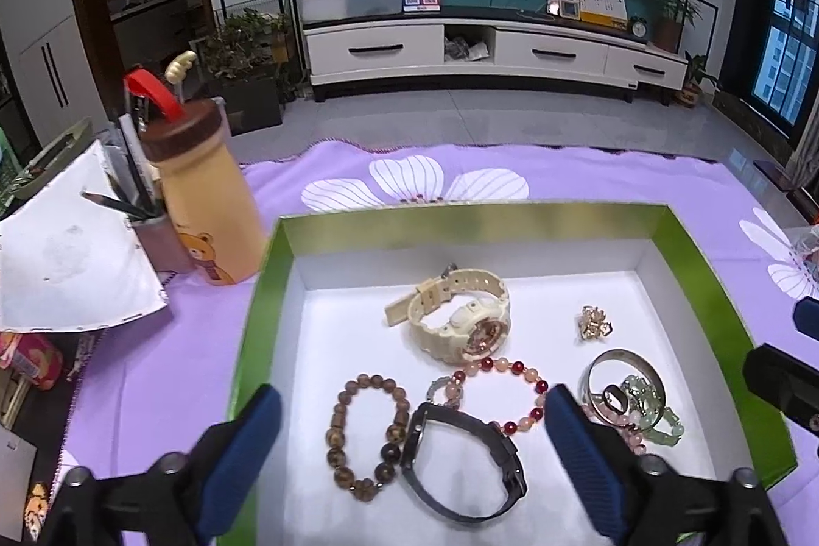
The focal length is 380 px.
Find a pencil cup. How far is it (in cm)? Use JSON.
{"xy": [159, 239], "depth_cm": 25.7}
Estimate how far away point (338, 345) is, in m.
0.24
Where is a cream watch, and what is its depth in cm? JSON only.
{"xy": [477, 329], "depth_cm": 21.4}
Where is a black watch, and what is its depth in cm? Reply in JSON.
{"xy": [500, 445], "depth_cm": 18.2}
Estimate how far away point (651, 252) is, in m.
0.25
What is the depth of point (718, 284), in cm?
17.5
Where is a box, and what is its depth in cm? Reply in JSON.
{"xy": [301, 538], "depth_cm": 16.2}
